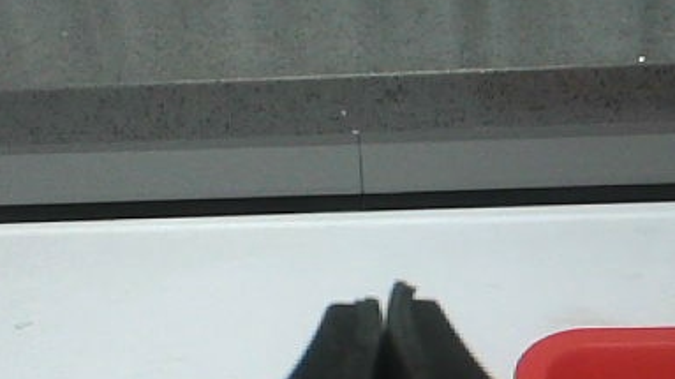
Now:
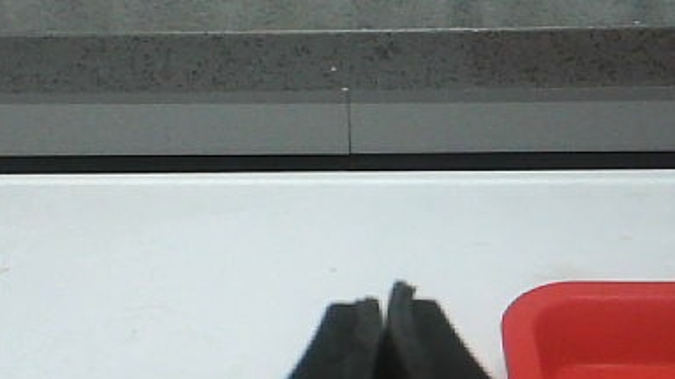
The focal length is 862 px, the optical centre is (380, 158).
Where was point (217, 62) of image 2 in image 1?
[229, 109]
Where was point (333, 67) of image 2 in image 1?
[344, 111]
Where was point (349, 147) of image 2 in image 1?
[361, 187]
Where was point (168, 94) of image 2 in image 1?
[182, 141]
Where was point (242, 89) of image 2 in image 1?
[254, 134]
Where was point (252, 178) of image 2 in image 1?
[267, 220]
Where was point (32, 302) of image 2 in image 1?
[56, 356]
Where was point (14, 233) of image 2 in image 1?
[37, 284]
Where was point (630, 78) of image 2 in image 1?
[636, 114]
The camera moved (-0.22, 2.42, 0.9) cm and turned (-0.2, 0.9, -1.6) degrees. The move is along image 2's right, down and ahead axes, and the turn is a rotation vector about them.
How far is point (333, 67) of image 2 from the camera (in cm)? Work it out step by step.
In image 1: (344, 111)
Lens distortion: small
Corrected for the turn = (344, 111) rotated by (0.2, -0.9, 1.6) degrees = (332, 107)
Disparity in y = 107 - 67 = 40 px
Pixels from centre = 107 - 158 = -51 px
Depth = (focal length * move down - pixels from centre * move ahead) / disparity = (862 * 2.42 - (-51) * 0.9) / 40 = (2086.04 - (-45.9)) / 40 = 2131.94 / 40 = 53.3 cm
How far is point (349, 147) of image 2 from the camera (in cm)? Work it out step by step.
In image 1: (361, 187)
Lens distortion: small
Corrected for the turn = (361, 187) rotated by (0.2, -0.9, 1.6) degrees = (347, 183)
Disparity in y = 183 - 147 = 36 px
Pixels from centre = 183 - 158 = 25 px
Depth = (focal length * move down - pixels from centre * move ahead) / disparity = (862 * 2.42 - 25 * 0.9) / 36 = (2086.04 - 22.5) / 36 = 2063.54 / 36 = 57.3 cm
